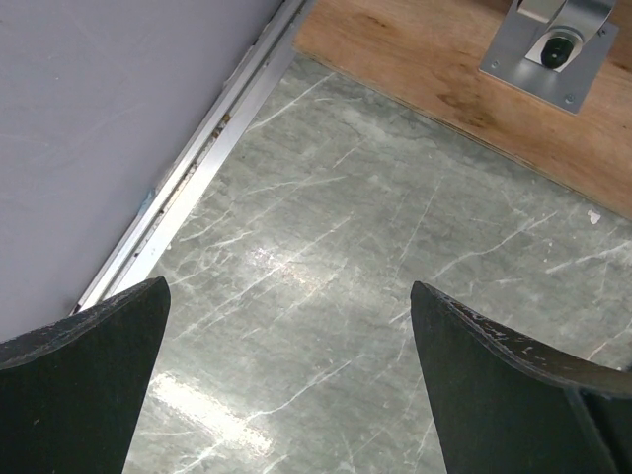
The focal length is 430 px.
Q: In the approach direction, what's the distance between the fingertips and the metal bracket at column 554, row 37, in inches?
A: Still 11.0 in.
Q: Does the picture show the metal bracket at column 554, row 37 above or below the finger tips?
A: In the picture, the metal bracket at column 554, row 37 is above the finger tips.
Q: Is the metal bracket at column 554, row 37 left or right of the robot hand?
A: Right, no doubt.
